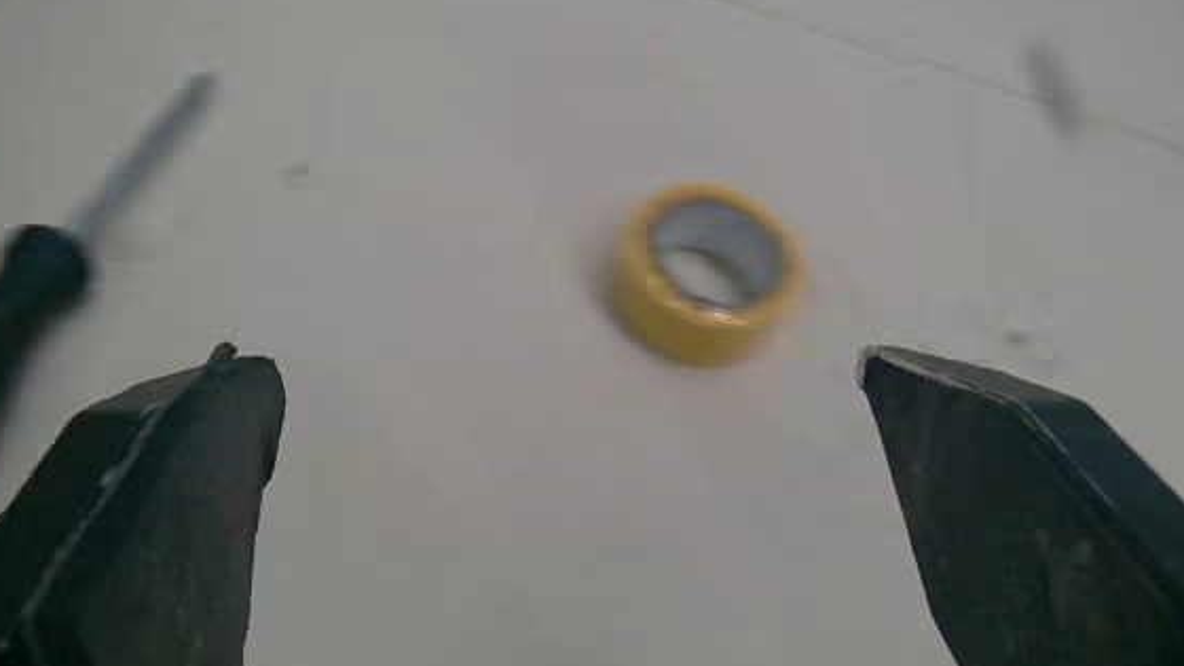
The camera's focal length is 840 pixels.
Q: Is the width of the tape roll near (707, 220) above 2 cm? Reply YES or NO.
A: YES.
